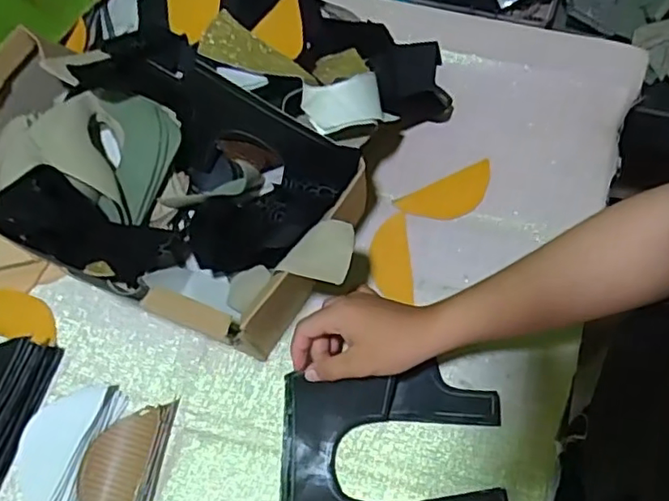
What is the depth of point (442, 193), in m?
0.61
